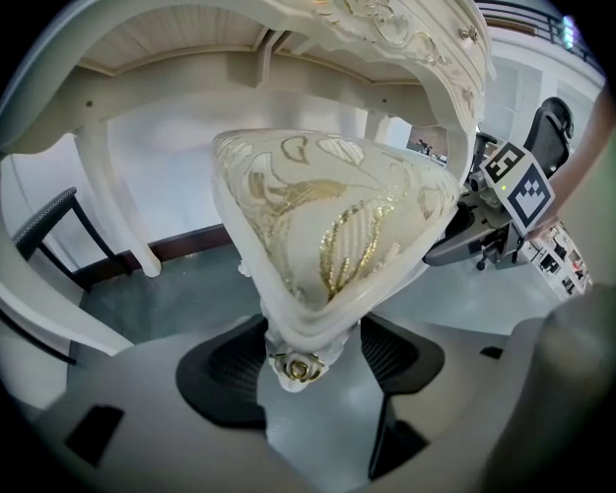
Operator: Compute the depth of the spot at pixel (210, 154) in camera coordinates. No need to be exact. Tell me briefly.
Robot: Estimated at 36 centimeters.
Operator: Compute the depth of the spot at pixel (213, 352) in camera coordinates. No need to be exact. Tell me briefly.
Robot: It's 5 centimeters away.
Operator: How much distance separates the camera from the spot at pixel (367, 127)? No need to be exact. Tell me briefly.
Robot: Depth: 46 centimeters.
